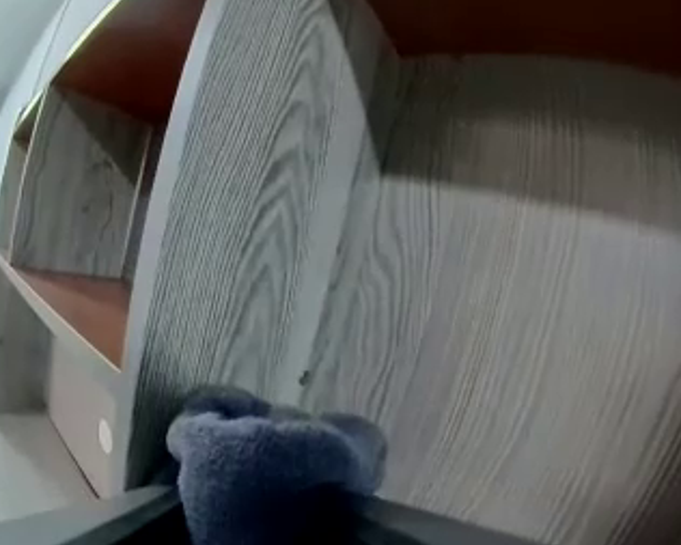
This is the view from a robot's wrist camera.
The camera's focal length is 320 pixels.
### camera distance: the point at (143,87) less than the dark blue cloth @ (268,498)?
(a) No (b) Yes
(a) No

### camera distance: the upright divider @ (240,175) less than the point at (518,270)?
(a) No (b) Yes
(b) Yes

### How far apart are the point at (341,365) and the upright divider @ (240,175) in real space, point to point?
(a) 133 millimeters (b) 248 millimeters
(a) 133 millimeters

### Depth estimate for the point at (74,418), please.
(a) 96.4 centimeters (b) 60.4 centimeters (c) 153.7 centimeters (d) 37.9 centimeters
(d) 37.9 centimeters

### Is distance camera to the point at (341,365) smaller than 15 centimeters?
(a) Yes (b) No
(b) No

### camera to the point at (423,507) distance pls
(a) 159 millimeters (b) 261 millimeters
(a) 159 millimeters

